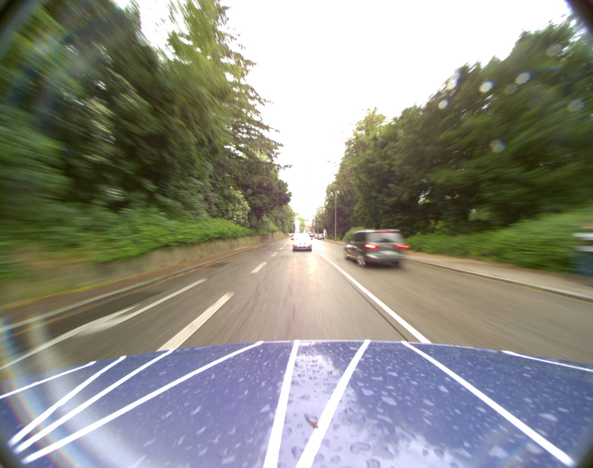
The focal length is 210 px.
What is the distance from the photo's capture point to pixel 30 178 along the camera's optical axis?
4752 millimetres

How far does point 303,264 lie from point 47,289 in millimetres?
8577

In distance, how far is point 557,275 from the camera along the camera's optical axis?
655 cm

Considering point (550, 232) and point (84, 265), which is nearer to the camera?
point (84, 265)

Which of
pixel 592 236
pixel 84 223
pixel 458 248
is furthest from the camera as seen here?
pixel 458 248

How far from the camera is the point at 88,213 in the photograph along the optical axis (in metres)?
8.26

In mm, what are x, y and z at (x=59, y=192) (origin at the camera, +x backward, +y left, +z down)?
(-5389, 6157, -1133)

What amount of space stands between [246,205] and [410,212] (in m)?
16.1

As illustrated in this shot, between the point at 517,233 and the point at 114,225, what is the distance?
1522 centimetres

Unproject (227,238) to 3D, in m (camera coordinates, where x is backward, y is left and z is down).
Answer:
(-18.48, 6.18, 0.17)

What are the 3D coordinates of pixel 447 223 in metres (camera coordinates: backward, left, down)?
(-12.28, -8.83, -0.74)

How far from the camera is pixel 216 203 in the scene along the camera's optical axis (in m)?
19.2

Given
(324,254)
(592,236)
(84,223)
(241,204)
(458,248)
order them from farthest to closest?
(241,204), (324,254), (458,248), (84,223), (592,236)

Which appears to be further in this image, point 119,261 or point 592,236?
point 119,261

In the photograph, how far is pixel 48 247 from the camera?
18.1 feet

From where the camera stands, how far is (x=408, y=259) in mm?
7360

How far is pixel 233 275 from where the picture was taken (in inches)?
331

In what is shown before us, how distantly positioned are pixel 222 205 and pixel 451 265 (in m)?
18.2

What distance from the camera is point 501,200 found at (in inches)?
339

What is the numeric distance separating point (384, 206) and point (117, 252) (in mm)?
17355

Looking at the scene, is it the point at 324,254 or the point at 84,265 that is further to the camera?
the point at 324,254

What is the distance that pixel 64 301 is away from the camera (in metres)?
5.16

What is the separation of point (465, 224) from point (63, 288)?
16679 millimetres
